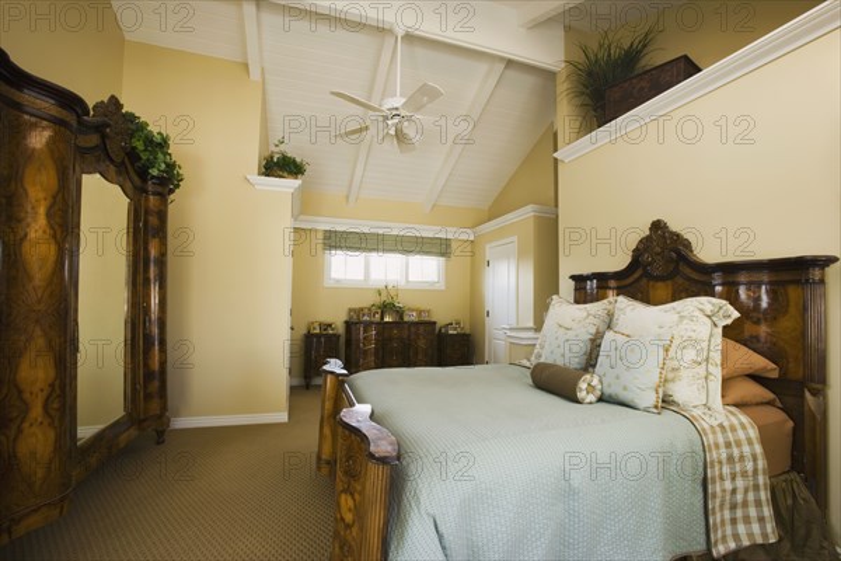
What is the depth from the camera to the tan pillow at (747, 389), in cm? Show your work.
Edges: (722, 397), (777, 397)
True span across the view ≈ 24.9 cm
Apparent span = 777 − 722 = 55 px
Focal length ≈ 410 px
Distance = focal length × true span / apparent span = 410 × 24.9 / 55 = 185.6 cm
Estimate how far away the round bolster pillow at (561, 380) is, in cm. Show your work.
Edges: (530, 375), (601, 391)
True span across the view ≈ 32.6 cm
Apparent span = √((601 − 530)² + (391 − 375)²) = 73 px
Distance = focal length × true span / apparent span = 410 × 32.6 / 73 = 183.1 cm
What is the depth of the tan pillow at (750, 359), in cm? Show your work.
Edges: (721, 368), (779, 368)
True span across the view ≈ 26.6 cm
Apparent span = 779 − 721 = 58 px
Distance = focal length × true span / apparent span = 410 × 26.6 / 58 = 188.0 cm
